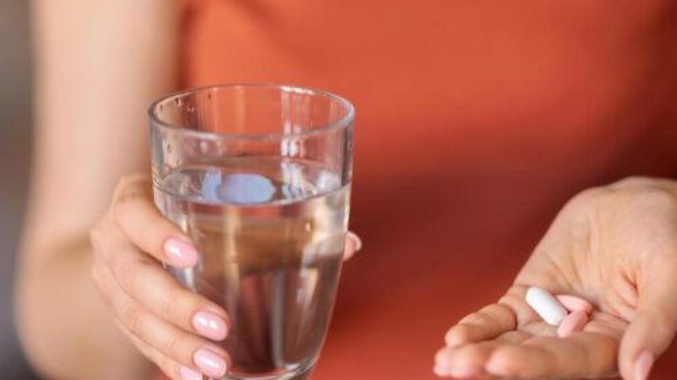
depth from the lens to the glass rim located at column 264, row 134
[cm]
67.8 cm, roughly.

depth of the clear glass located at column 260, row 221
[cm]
65.2 cm, roughly.

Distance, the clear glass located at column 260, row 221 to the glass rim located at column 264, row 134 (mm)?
Around 44 mm, point to point.

